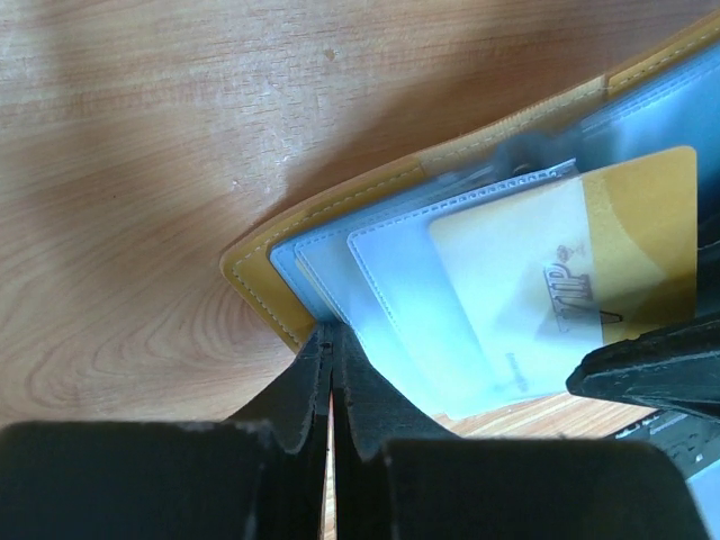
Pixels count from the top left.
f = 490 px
Input: depth from camera for the spot at pixel (263,209)
Output: I'd estimate 12 centimeters.
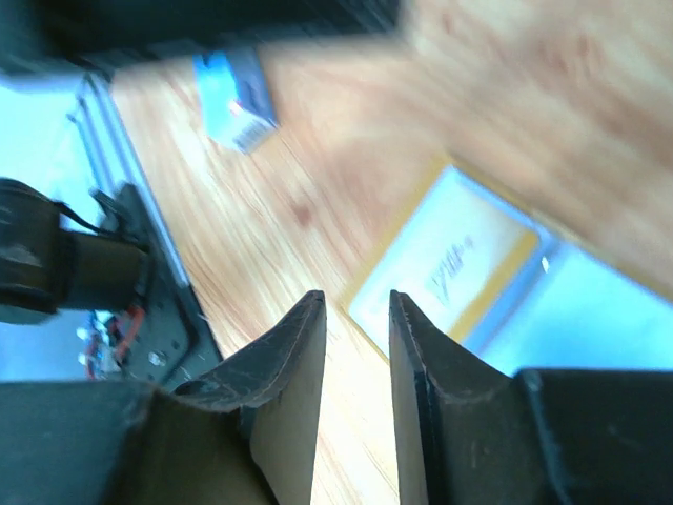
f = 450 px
Input: depth from camera for the spot at pixel (320,109)
Output: I'd estimate 30 centimeters.
